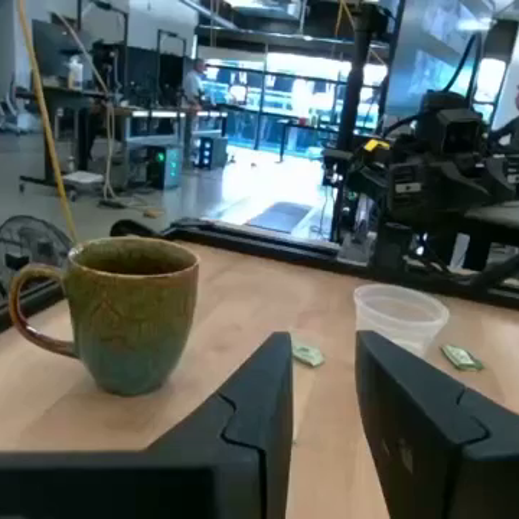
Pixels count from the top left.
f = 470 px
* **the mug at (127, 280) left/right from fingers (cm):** left 12.1
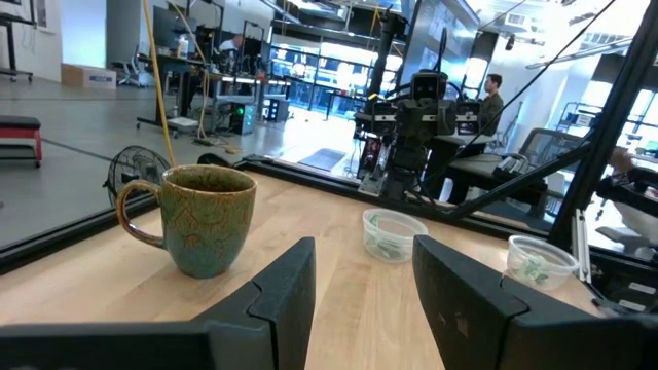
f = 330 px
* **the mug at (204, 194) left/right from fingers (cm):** left 14.2
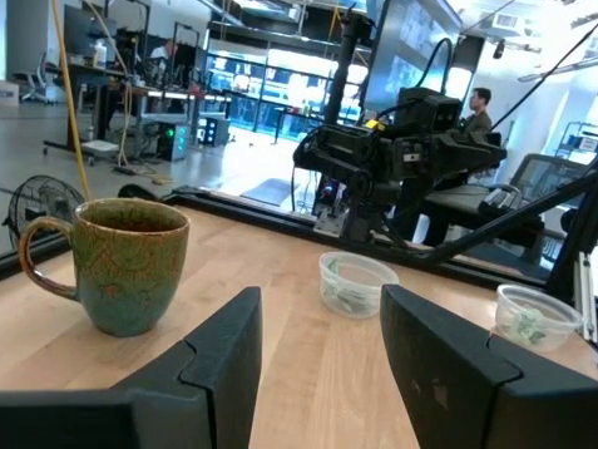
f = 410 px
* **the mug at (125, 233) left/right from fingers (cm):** left 14.2
